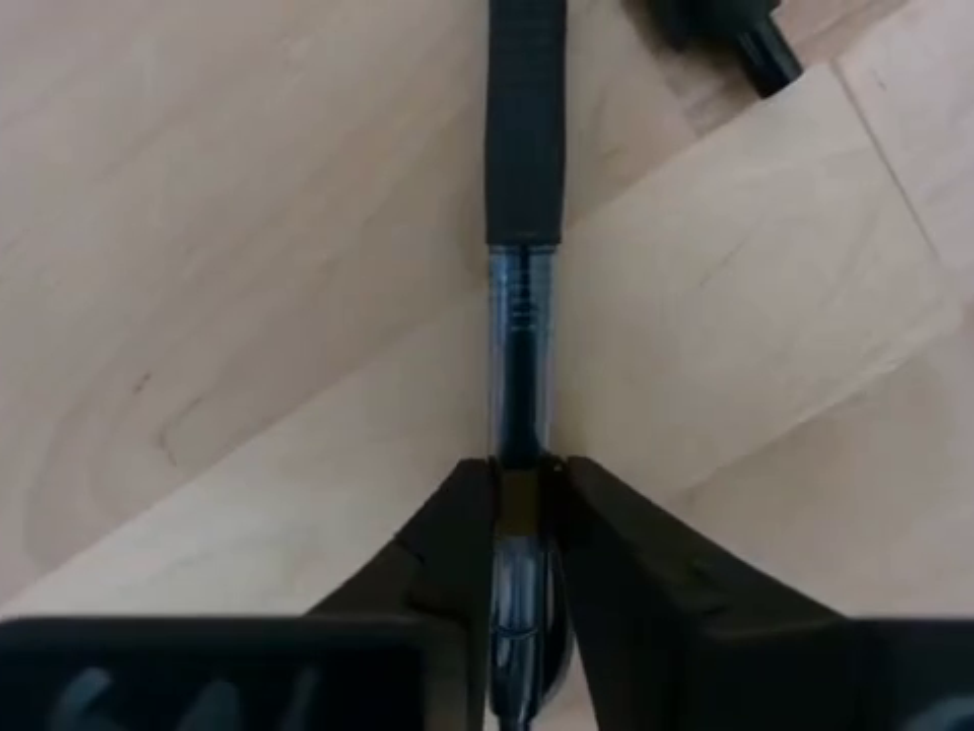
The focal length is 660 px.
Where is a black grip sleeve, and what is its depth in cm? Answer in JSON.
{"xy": [540, 51], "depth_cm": 9.5}
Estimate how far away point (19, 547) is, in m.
0.126
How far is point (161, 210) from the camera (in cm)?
10.6
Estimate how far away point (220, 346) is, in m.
0.110
